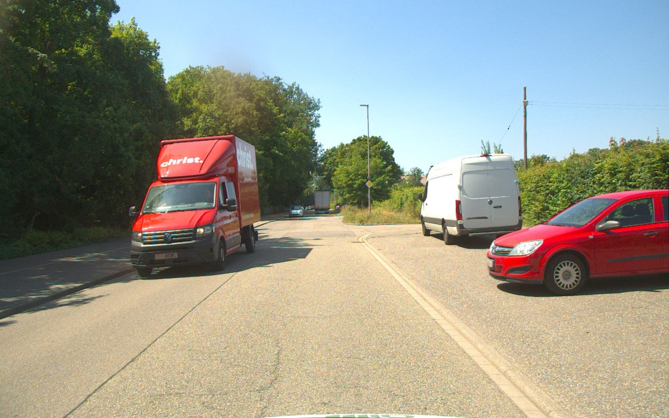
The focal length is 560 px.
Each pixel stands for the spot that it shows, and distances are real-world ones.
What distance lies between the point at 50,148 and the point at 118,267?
9673mm

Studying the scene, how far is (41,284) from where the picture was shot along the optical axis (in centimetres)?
1130

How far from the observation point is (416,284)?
34.1 ft

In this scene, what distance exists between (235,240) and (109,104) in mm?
15858

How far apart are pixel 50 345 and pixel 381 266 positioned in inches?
324

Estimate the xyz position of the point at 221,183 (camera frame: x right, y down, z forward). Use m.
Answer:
(-3.03, -0.55, 14.35)

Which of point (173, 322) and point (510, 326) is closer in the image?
point (510, 326)

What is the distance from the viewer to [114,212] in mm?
30608

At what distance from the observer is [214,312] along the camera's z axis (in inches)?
310

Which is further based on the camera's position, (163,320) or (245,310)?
(245,310)

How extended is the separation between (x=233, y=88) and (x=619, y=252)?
72908 millimetres

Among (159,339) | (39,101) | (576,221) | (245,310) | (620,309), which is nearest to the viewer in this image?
(159,339)

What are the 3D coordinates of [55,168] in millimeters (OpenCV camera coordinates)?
(-11161, -1407, 22063)

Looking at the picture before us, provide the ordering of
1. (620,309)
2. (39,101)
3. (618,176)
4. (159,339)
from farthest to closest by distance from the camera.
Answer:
(39,101) → (618,176) → (620,309) → (159,339)

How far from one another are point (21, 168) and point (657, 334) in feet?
67.6

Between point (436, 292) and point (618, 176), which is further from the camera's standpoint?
point (618, 176)

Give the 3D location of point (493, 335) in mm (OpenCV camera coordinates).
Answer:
(1718, 1392, 6314)

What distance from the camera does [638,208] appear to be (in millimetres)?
9105

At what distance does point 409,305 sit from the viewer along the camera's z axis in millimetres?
8397

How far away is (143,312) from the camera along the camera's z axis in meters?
8.28

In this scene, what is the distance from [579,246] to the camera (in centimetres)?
854

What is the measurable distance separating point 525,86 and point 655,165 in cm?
2359

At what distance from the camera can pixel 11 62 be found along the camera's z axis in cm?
1454
